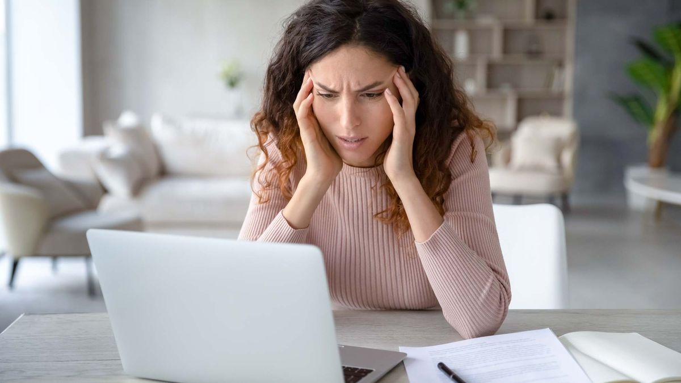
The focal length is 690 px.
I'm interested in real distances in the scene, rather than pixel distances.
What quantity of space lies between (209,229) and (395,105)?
136 inches

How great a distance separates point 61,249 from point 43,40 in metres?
3.08

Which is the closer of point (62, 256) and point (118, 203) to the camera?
point (62, 256)

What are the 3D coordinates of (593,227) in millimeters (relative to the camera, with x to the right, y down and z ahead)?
(2112, 303, 5801)

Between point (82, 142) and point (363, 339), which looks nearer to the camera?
point (363, 339)

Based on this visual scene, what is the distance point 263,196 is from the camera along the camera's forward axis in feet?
4.68

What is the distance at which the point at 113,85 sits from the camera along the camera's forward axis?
23.0ft

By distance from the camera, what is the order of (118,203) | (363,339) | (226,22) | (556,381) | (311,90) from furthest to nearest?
1. (226,22)
2. (118,203)
3. (311,90)
4. (363,339)
5. (556,381)

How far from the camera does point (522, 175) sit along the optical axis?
617 cm

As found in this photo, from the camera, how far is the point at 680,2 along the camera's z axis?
23.7ft

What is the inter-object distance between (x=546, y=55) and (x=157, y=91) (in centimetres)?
423

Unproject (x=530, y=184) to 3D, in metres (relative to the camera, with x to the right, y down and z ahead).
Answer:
(1.68, -0.06, 6.15)

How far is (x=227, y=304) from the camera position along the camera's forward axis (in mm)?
849

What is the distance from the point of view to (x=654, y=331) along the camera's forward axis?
3.81 ft

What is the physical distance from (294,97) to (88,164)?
3450mm

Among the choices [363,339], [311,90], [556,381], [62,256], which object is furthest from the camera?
[62,256]

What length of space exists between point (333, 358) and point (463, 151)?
67 centimetres

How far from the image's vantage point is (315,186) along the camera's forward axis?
1329 millimetres

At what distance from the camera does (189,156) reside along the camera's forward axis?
520 centimetres

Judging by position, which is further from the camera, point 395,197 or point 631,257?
point 631,257

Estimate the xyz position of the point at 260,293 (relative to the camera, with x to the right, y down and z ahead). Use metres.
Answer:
(-0.10, 0.12, 0.83)

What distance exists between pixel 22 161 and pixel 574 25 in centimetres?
578

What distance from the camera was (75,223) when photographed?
3.72 metres
